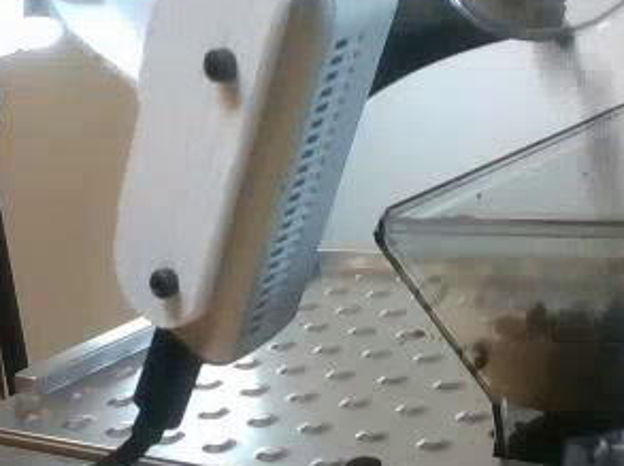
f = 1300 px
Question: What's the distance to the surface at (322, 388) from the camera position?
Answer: 35.5 cm

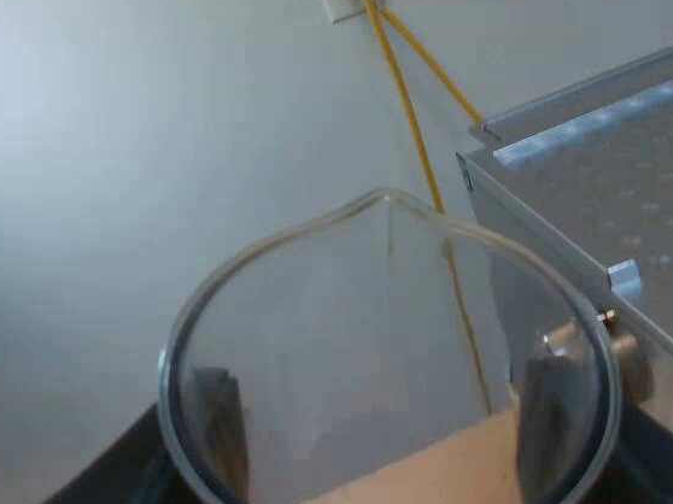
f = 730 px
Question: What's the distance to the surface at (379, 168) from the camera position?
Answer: 109.2 cm

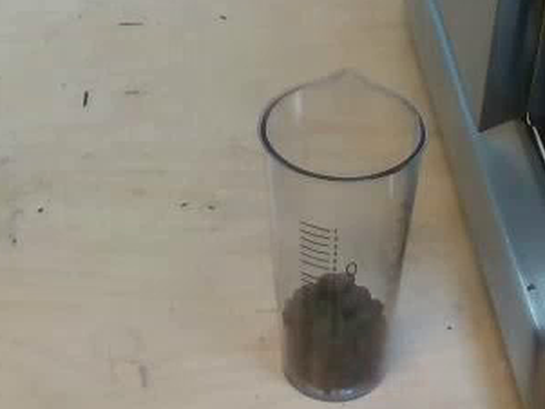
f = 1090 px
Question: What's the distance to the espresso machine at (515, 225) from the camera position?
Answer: 40.5 cm

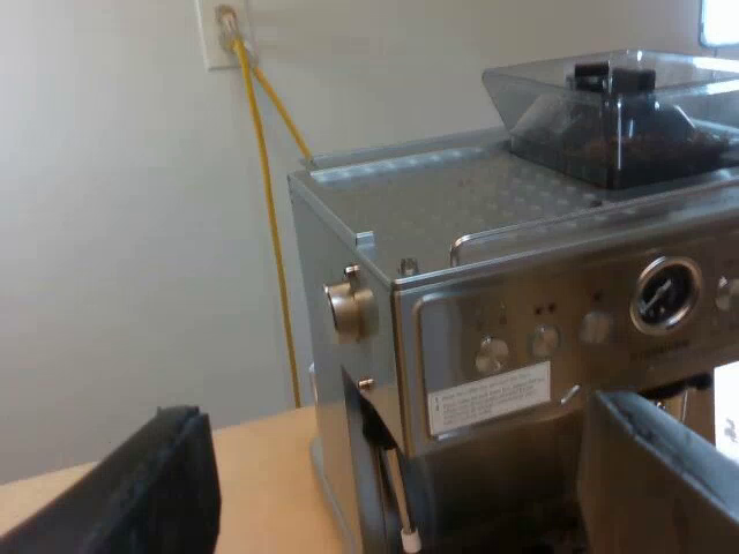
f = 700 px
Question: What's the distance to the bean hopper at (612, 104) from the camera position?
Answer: 38.9 cm

